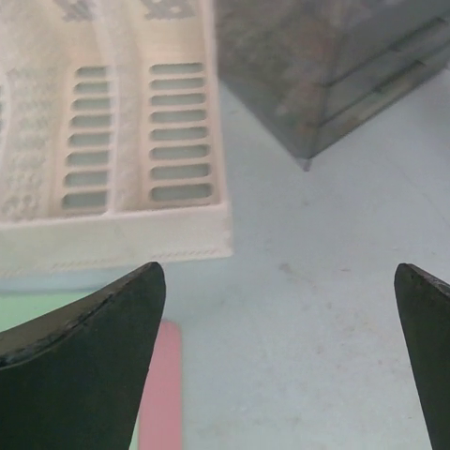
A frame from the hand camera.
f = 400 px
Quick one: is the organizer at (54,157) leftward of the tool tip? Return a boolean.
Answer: True
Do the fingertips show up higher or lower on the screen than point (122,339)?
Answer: Higher.
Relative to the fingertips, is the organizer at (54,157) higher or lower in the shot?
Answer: Higher.
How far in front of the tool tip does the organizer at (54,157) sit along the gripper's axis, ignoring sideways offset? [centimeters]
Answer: 21.8 centimetres.
